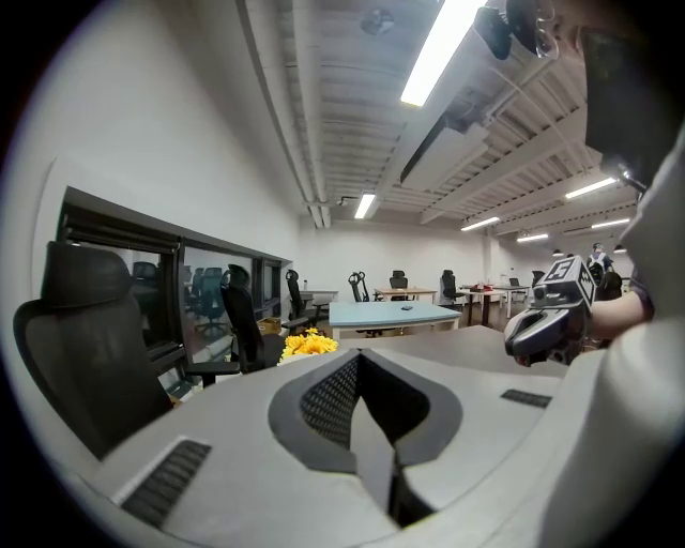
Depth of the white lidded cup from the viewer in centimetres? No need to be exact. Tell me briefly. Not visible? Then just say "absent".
absent
